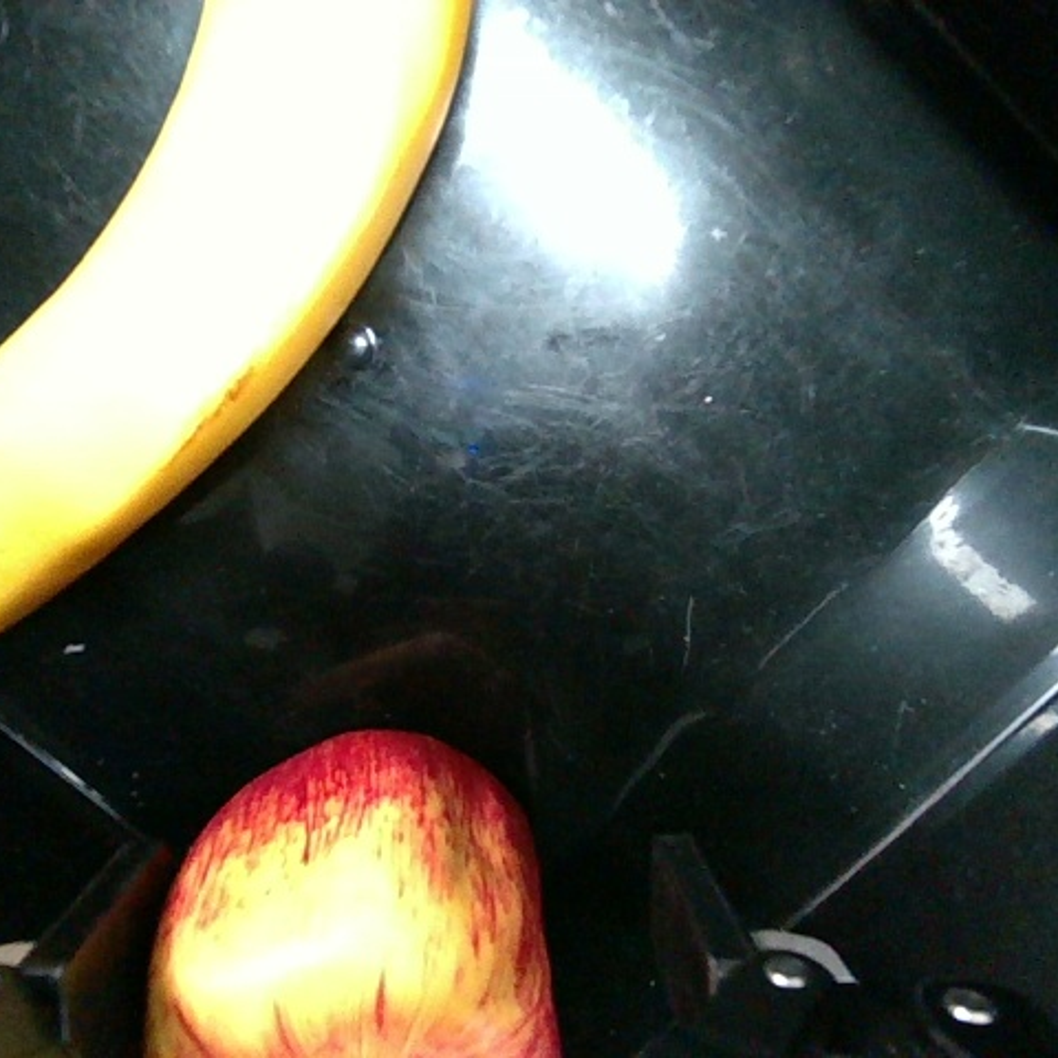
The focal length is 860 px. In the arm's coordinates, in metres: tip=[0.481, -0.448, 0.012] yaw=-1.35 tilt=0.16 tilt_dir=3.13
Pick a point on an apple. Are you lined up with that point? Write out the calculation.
Apple: at (353, 913)
Where the gripper would land: (424, 809)
Gap right in the image ~ -0.004 m
Gap up in the image ~ 0.020 m, after correcting for the viewing angle (in raw pixels, the point is below the landing spot)
Image right, in the arm's axes = (cos(yaw), sin(yaw)) = (cos(-1.35), sin(-1.35)) = (0.219, -0.976)
Image up, in the arm's axes = (-sin(yaw), cos(yaw)) = (0.976, 0.219)
Move = gap right * image right + gap up * image up = -0.004 * (0.219, -0.976) + 0.020 * (0.976, 0.219) = (0.019, 0.008) m
Goal = tip + move = (0.481, -0.448) + (0.019, 0.008) = (0.500, -0.440) m
Length of the move = sqrt(0.019**2 + 0.008**2) = 0.021 m
Lined up (within 0.02 m)? 0.021 >= 0.02, so no
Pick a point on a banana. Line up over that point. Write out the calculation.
Banana: at (258, 214)
Where the gripper would land: (424, 809)
Gap right in the image ~ -0.017 m
Gap up in the image ~ 0.116 m
Image right, in the arm's axes = (cos(yaw), sin(yaw)) = (cos(-1.35), sin(-1.35)) = (0.219, -0.976)
Image up, in the arm's axes = (-sin(yaw), cos(yaw)) = (0.976, 0.219)
Move = gap right * image right + gap up * image up = -0.017 * (0.219, -0.976) + 0.116 * (0.976, 0.219) = (0.109, 0.042) m
Goal = tip + move = (0.481, -0.448) + (0.109, 0.042) = (0.590, -0.406) m
Length of the move = sqrt(0.109**2 + 0.042**2) = 0.117 m
Lined up before the move (within 0.02 m)? 0.117 >= 0.02, so no
